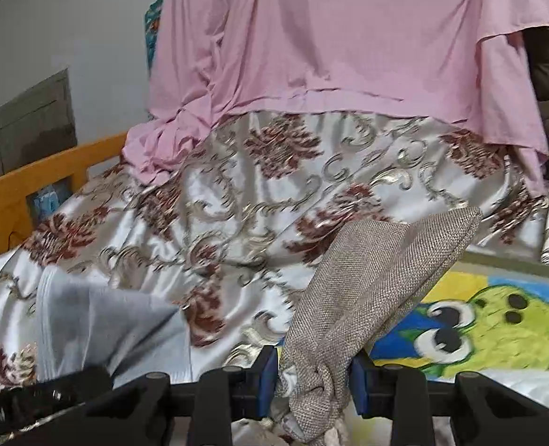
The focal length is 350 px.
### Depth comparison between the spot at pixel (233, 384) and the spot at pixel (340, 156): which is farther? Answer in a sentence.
Comparing how far the spot at pixel (233, 384) and the spot at pixel (340, 156) are from the camera, the farther is the spot at pixel (340, 156).

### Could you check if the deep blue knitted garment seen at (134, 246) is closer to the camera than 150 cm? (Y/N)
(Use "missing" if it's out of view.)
missing

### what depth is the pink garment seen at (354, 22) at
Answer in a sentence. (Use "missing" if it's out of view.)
The photo places the pink garment seen at (354, 22) at a depth of 81.4 cm.

